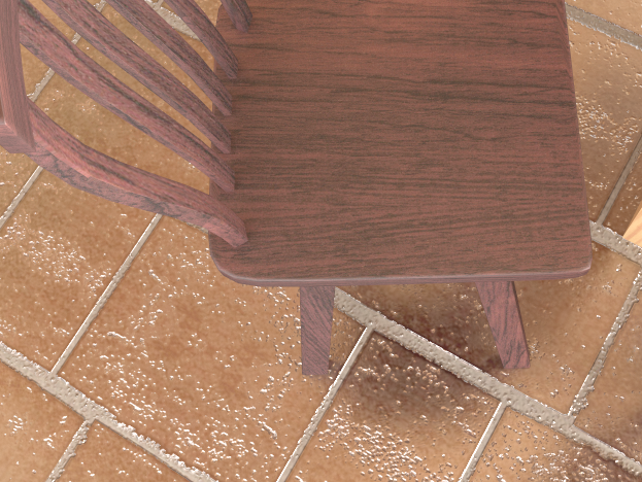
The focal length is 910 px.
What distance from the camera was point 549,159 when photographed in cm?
102

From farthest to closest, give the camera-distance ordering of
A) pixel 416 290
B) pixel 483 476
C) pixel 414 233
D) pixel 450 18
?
pixel 416 290
pixel 483 476
pixel 450 18
pixel 414 233

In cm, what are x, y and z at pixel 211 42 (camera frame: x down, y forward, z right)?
(-22, 101, -12)

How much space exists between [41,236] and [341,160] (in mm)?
1144

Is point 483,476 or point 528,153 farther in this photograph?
point 483,476

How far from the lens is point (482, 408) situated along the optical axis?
178 centimetres

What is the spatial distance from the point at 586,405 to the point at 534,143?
0.89 metres

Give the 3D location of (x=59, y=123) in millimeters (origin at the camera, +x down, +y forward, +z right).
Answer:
(-268, 2075, -592)

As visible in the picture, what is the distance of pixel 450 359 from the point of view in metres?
1.82

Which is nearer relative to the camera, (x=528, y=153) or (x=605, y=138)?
(x=528, y=153)

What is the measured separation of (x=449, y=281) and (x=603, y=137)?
104 centimetres

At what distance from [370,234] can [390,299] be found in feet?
2.83

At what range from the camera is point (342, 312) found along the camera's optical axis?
187 centimetres

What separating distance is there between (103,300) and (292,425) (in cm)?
48

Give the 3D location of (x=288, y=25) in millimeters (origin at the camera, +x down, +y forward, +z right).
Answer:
(-263, 1104, -40)

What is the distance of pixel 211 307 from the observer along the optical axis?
6.26 feet

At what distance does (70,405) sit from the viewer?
1.88 meters

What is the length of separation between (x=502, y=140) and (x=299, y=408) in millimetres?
945

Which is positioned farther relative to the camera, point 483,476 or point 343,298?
point 343,298

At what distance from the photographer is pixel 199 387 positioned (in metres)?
1.86

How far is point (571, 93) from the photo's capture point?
1034 millimetres

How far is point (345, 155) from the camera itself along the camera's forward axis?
1047 millimetres

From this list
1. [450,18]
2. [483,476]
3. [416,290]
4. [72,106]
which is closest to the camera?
[450,18]
